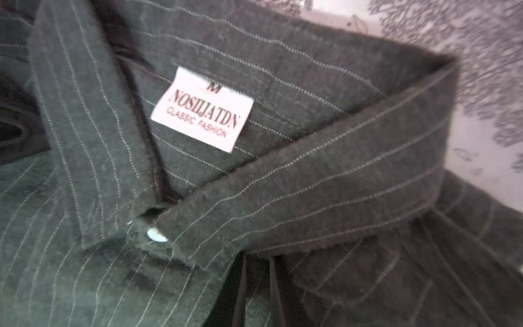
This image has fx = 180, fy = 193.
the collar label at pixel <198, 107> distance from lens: 8.3 centimetres.
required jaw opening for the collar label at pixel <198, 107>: 2.6 centimetres.
